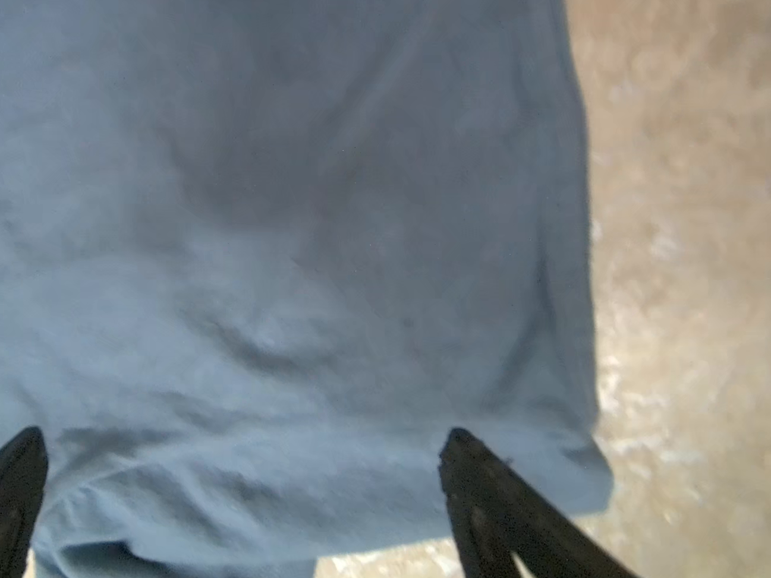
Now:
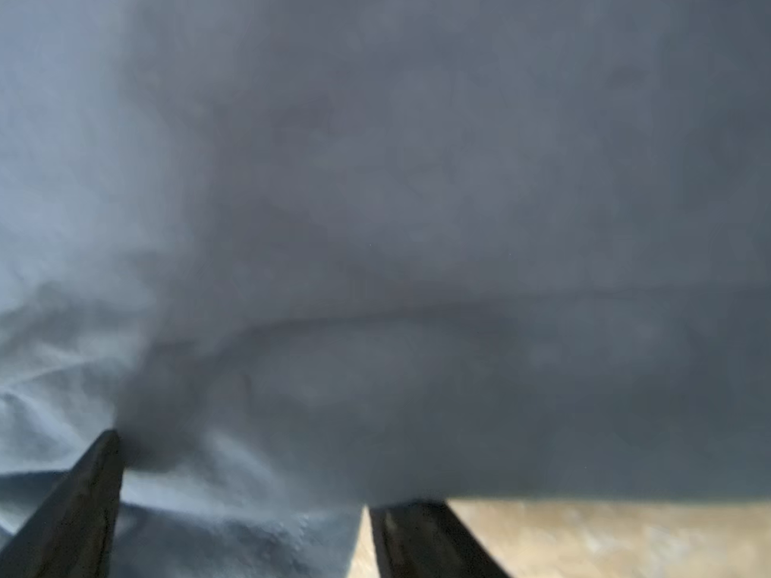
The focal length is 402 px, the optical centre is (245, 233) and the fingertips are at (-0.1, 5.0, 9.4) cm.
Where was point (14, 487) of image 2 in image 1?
[84, 554]
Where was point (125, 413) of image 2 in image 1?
[164, 499]
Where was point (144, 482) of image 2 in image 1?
[167, 544]
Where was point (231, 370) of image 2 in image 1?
[230, 468]
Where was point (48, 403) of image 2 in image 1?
[114, 494]
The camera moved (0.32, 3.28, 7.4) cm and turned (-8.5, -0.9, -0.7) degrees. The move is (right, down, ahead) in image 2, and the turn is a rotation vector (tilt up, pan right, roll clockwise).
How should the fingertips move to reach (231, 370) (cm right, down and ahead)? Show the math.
Match in image 1: (230, 468)
Lens distortion: small, but non-square pixels can throw off triangulation
Estimated depth ≈ 9.5 cm
Right of the camera ≈ -0.3 cm
Down from the camera ≈ 3.0 cm
Offset = (right, down, depth) − fingertips = (-0.3, 3.0, 9.5) − (-0.1, 5.0, 9.4) = (-0.2, -2.0, 0.1) cm
Is that point where the fingertips would close? maybe
